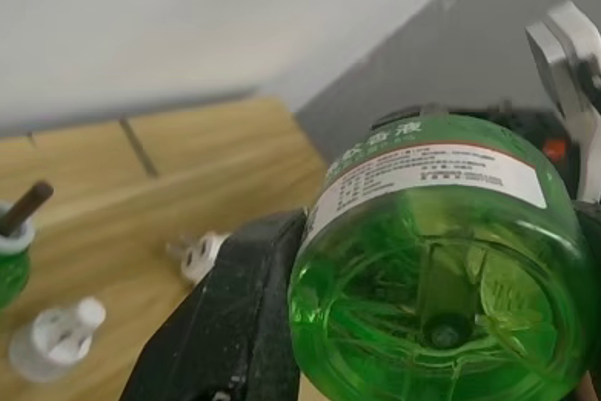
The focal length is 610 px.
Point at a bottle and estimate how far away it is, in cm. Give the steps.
Position in the image: (444, 308)
Opposite edges: (292, 274), (592, 274)
Span in the image = 592 - 292 = 300 px
True span ≈ 3.9 cm
Depth = focal length × true span / span in the image = 610 × 3.9 / 300 = 7.9 cm
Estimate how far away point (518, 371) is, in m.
0.083
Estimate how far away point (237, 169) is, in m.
0.475
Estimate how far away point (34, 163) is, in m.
0.322
